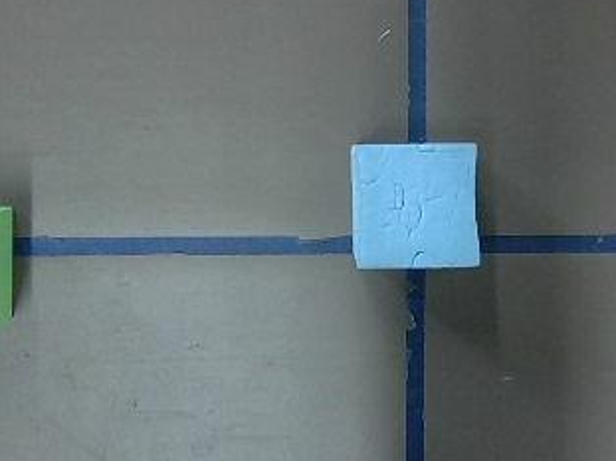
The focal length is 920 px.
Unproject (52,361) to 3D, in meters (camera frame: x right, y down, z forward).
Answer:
(-0.137, 0.070, 0.514)

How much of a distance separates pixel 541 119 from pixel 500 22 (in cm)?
5.8

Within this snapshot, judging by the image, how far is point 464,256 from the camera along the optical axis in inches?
17.28

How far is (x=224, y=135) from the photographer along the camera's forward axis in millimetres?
498

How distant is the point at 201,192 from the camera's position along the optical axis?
502 millimetres

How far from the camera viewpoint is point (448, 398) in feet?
1.667

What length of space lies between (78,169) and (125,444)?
15.1 cm

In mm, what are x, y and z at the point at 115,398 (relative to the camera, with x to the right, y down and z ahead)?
(-103, 90, 515)

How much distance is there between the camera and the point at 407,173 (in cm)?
43.8

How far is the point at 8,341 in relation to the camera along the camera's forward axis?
0.514m

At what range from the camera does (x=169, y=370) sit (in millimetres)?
513

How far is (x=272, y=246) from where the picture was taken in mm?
503

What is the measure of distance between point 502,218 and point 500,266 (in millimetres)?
26

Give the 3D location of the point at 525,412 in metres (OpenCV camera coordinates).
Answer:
(0.120, 0.100, 0.507)

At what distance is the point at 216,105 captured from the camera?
0.497 metres

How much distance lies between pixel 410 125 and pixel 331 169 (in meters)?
0.049

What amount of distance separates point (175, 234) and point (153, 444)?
0.115m

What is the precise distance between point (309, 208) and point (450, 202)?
92mm
